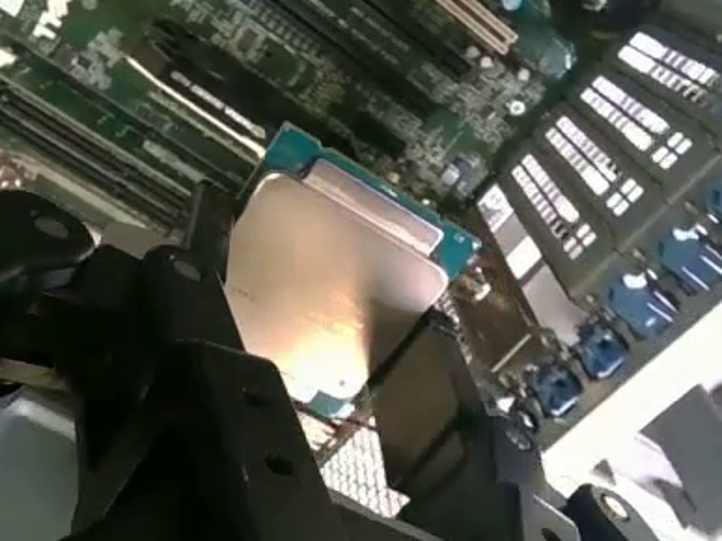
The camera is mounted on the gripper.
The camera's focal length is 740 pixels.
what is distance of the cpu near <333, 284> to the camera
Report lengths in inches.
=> 5.8 inches
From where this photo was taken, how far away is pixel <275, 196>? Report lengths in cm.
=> 13.3 centimetres
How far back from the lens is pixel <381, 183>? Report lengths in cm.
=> 13.7 centimetres
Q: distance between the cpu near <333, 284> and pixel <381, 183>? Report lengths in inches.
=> 0.9 inches
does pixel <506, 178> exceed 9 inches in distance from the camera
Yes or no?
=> Yes
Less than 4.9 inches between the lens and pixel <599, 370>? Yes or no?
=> No
